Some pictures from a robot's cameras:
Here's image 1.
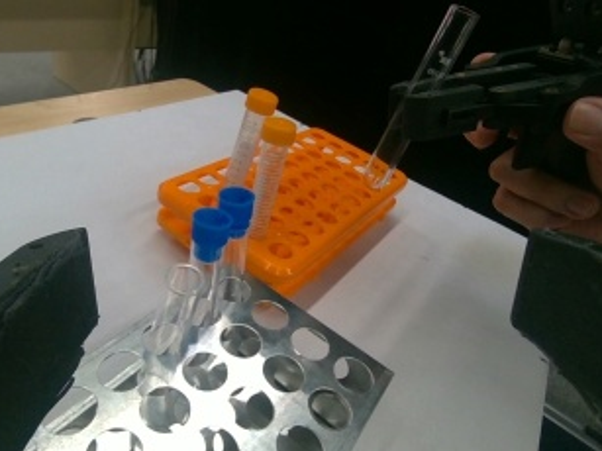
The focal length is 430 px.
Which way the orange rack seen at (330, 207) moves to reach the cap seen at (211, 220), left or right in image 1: left.
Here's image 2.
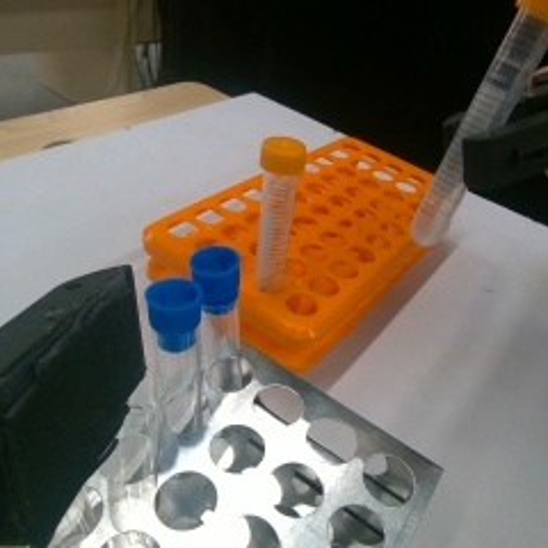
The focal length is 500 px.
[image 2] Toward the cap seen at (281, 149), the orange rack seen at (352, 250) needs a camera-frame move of 0.04 m left, 0.04 m up and 0.10 m back.
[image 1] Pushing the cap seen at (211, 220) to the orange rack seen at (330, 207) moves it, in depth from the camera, farther
